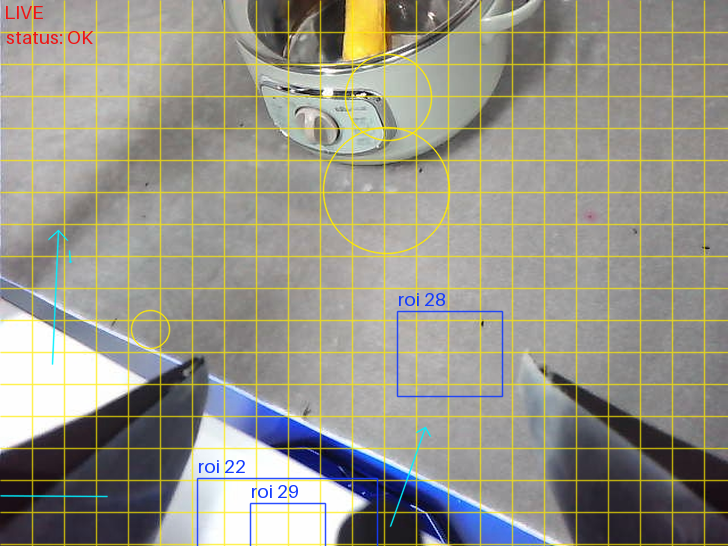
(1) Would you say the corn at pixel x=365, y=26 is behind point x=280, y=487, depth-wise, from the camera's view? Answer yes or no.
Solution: yes
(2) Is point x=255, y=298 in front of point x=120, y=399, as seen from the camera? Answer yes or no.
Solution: no
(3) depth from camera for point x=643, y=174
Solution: 17.5 inches from the camera.
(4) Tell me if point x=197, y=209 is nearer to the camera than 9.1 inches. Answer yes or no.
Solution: no
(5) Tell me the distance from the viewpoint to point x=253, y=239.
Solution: Roughly 19.6 inches from the viewpoint.
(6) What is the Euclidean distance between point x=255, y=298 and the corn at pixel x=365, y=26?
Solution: That's roughly 10.6 inches.
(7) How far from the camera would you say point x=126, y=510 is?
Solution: 3.6 inches.
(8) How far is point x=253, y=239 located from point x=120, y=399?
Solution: Roughly 16.1 inches in a straight line.
